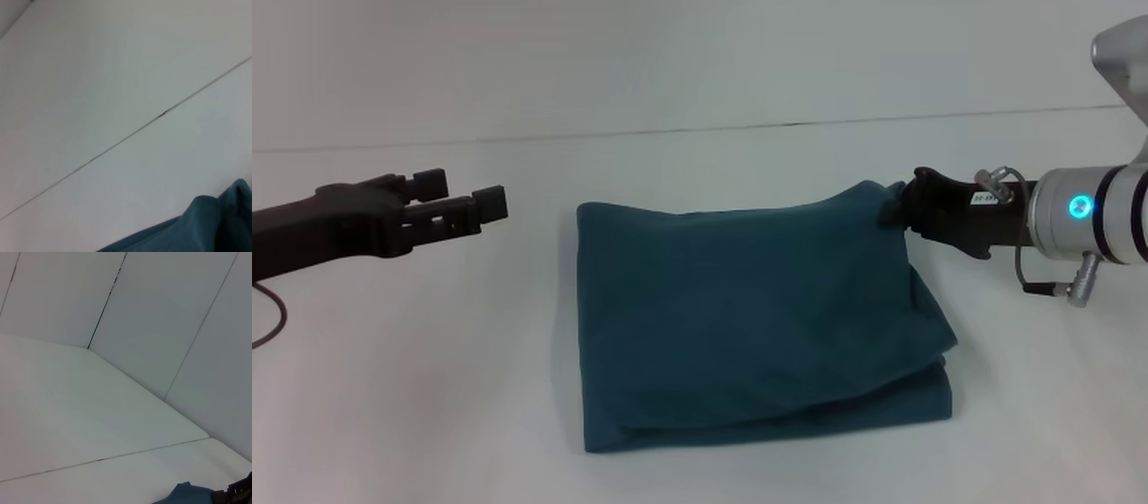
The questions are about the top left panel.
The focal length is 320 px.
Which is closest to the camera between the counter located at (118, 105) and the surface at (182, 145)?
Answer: the surface at (182, 145)
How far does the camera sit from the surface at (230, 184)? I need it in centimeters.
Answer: about 25.2 cm
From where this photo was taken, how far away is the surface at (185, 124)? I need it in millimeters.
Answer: about 312 mm
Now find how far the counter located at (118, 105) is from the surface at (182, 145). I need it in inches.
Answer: about 5.0 in
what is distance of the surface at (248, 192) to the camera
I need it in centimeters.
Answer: about 23.3 cm
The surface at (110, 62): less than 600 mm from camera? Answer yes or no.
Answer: yes
